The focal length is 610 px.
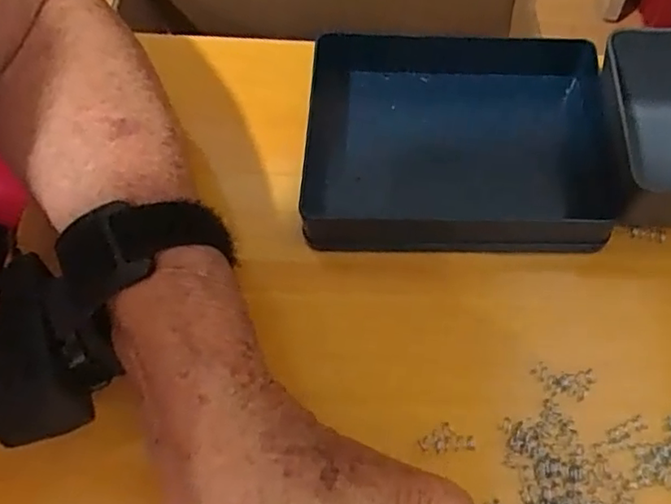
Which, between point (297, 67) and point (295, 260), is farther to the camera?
point (297, 67)

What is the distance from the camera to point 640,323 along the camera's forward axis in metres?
0.27

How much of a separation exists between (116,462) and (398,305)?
5.14 inches

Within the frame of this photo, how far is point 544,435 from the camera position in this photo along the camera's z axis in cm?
25.2

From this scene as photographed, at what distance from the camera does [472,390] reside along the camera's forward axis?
265 mm

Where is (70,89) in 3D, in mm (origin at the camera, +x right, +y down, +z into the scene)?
(-100, -64, 253)

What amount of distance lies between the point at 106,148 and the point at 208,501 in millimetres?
135

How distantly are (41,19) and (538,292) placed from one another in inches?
9.53

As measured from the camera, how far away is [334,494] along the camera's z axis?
18.2 centimetres

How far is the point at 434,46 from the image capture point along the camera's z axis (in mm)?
308

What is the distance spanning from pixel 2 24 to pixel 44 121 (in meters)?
0.04

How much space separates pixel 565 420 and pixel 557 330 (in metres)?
0.04

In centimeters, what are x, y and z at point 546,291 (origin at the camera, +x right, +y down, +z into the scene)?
(10.1, 1.9, 27.9)

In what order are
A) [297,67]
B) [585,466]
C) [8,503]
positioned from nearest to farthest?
[585,466]
[8,503]
[297,67]

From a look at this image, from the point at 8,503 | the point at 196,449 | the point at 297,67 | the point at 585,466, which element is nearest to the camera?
the point at 196,449

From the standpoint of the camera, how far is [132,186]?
24.0 cm

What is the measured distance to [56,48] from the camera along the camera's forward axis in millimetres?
259

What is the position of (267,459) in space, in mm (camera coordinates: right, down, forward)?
(-18, 58, 184)

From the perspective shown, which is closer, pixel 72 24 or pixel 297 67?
pixel 72 24

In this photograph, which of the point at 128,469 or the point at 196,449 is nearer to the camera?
the point at 196,449

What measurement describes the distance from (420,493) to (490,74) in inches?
8.88

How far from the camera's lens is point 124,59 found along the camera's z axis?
26.3cm

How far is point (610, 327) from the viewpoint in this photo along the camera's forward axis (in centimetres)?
26.7
